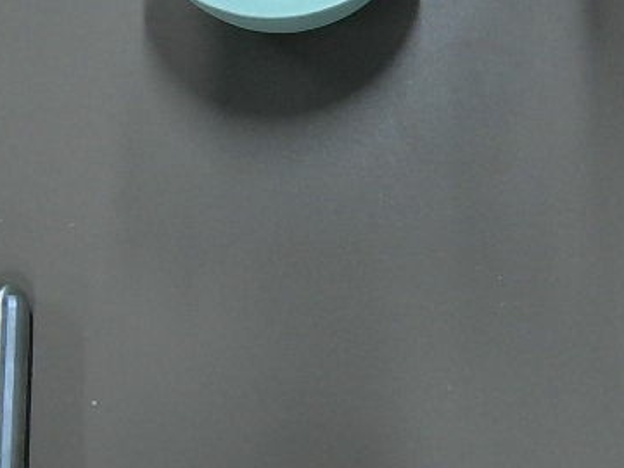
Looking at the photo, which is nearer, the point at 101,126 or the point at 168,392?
the point at 168,392

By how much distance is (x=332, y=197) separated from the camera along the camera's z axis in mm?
375

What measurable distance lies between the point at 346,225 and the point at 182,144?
0.09 m

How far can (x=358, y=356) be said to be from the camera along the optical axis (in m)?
0.36

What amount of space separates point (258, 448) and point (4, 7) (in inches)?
10.08

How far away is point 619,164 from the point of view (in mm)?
371

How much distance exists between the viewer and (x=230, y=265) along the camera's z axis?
372 mm

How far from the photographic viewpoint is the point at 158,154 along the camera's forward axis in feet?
1.26

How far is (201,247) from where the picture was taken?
37.4cm

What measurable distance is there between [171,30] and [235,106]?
0.05 metres

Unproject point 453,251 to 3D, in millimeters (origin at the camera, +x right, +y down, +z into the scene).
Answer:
(64, 8, 368)

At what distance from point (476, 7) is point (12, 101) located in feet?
0.76

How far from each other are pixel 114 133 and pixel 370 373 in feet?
0.55

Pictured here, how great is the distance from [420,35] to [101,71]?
6.21 inches

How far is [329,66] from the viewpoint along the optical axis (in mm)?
388

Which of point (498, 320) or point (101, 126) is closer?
point (498, 320)

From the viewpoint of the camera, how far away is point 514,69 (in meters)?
0.38

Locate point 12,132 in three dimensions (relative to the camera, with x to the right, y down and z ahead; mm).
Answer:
(-149, -51, 390)

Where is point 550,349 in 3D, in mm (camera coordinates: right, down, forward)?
(104, 51, 357)

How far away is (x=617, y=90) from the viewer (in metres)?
0.38

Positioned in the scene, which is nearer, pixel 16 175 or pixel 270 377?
pixel 270 377
